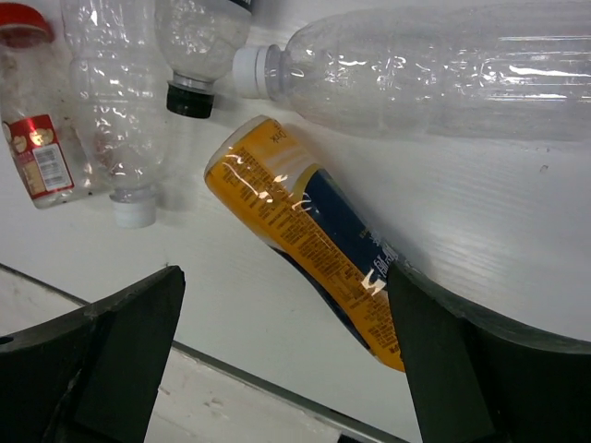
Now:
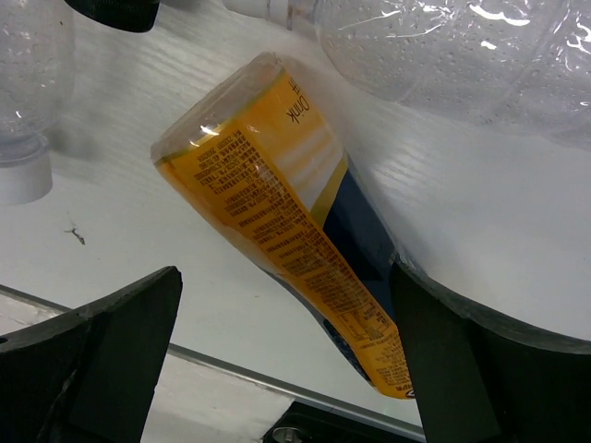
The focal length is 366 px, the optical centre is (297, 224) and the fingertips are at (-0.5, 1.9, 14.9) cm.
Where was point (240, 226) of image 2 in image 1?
[250, 208]
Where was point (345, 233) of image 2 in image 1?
[319, 210]
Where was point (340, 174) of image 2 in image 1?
[310, 172]
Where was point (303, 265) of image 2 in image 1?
[293, 234]
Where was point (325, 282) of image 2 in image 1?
[311, 248]
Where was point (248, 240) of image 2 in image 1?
[256, 217]
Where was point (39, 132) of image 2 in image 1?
[149, 183]
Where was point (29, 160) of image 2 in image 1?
[143, 200]
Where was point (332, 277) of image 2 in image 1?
[315, 242]
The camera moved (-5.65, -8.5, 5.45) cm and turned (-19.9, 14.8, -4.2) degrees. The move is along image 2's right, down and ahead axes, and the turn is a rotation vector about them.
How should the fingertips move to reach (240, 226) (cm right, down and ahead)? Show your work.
In image 1: (250, 208)
Lens distortion: small
Without the rotation = (250, 208) rotated by (19.9, -14.8, 4.2) degrees = (145, 58)
Shift in y = 58 - 226 = -168 px
Pixels from centre = 58 - 224 = -166 px
Depth = (focal length * move down - pixels from centre * move ahead) / shift = (366 * (-8.5) - (-166) * 5.45) / (-168) = (-3111 - (-904.7)) / (-168) = -2206.3 / (-168) = 13.1 cm
Right of the camera = (x - centre x) * depth / focal length = (240 - 297) * 13.1 / 366 = -2.0 cm
Down from the camera = (y - centre y) * depth / focal length = (226 - 224) * 13.1 / 366 = 0.1 cm
Offset = (right, down, depth) - fingertips = (-2.0, 0.1, 13.1) - (-0.5, 1.9, 14.9) = (-1.5, -1.8, -1.8) cm
Between the fingers? no
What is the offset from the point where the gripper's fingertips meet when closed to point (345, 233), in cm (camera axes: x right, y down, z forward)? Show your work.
In image 1: (319, 210)
Lens distortion: small
Without the rotation = (319, 210) rotated by (19.9, -14.8, 4.2) degrees = (227, 71)
Shift in y = 71 - 233 = -162 px
Pixels from centre = 71 - 224 = -153 px
Depth = (focal length * move down - pixels from centre * move ahead) / shift = (366 * (-8.5) - (-153) * 5.45) / (-162) = (-3111 - (-833.85)) / (-162) = -2277.15 / (-162) = 14.1 cm
Right of the camera = (x - centre x) * depth / focal length = (345 - 297) * 14.1 / 366 = 1.8 cm
Down from the camera = (y - centre y) * depth / focal length = (233 - 224) * 14.1 / 366 = 0.3 cm
Offset = (right, down, depth) - fingertips = (1.8, 0.3, 14.1) - (-0.5, 1.9, 14.9) = (2.3, -1.6, -0.8) cm
Between the fingers? maybe
